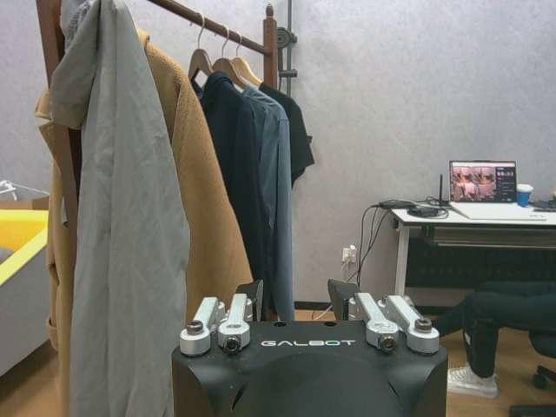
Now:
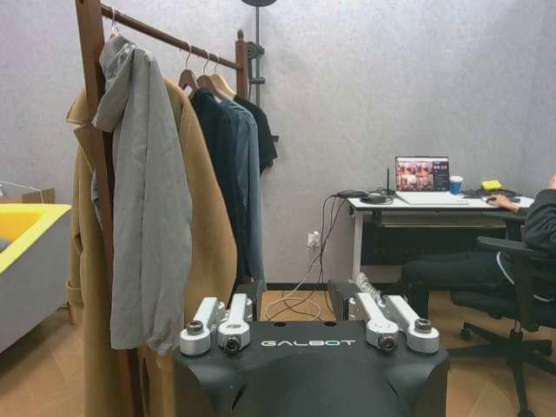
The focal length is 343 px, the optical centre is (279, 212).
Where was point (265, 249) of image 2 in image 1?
[294, 264]
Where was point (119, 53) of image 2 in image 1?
[81, 7]
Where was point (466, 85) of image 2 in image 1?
[539, 75]
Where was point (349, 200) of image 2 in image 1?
[394, 211]
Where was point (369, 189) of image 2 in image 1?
[417, 199]
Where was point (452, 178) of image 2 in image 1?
[519, 187]
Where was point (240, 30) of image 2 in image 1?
[269, 6]
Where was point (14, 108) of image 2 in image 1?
[29, 106]
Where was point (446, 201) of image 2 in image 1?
[512, 216]
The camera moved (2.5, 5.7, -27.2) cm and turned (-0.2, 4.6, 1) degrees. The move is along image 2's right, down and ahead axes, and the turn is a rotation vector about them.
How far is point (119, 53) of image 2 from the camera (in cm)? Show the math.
In image 1: (81, 7)
Lens distortion: small
With the camera's turn undone = (81, 7) rotated by (0.2, -4.6, -1) degrees = (38, -2)
Shift in x = 38 − 119 = -81 px
Pixels from centre = 38 − 279 = -241 px
Depth = (focal length × move right − pixels from centre × move ahead) / shift = (343 × 2.5 − (-241) × (-27.2)) / (-81) = (857.5 − 6555.2) / (-81) = -5697.7 / (-81) = 70.3 cm
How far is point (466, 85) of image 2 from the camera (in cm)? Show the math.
In image 1: (539, 75)
Lens distortion: small
With the camera's turn undone = (539, 75) rotated by (0.2, -4.6, -1) degrees = (496, 77)
Shift in x = 496 − 466 = 30 px
Pixels from centre = 496 − 279 = 217 px
Depth = (focal length × move right − pixels from centre × move ahead) / shift = (343 × 2.5 − 217 × (-27.2)) / 30 = (857.5 − (-5902.4)) / 30 = 6759.9 / 30 = 225.3 cm
